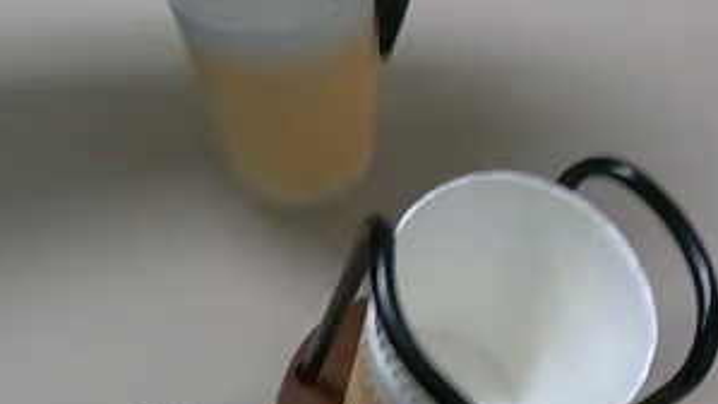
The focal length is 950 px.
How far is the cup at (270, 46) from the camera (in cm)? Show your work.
Physical span ≈ 5.9 cm
Edge pixels: (198, 73), (373, 8)
Span in the image = sqrt((373 - 198)^2 + (73 - 8)^2) = 187 px
Depth = focal length * physical span / span in the image = 950 * 5.9 / 187 = 30.0 cm
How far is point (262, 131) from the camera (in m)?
0.32
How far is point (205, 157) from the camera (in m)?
0.35
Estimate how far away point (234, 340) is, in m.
0.33
